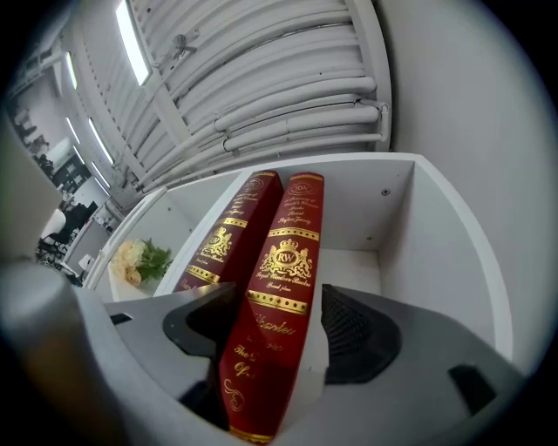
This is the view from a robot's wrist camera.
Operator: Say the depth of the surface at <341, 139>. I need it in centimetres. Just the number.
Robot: 65.6
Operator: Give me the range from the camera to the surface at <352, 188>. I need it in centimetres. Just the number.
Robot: 19.0
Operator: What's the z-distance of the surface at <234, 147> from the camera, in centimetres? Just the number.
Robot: 86.8
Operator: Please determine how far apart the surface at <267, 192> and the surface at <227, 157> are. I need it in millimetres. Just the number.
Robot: 1077
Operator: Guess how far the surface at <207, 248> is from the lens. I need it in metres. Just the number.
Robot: 0.117
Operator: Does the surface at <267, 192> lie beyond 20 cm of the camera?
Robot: No
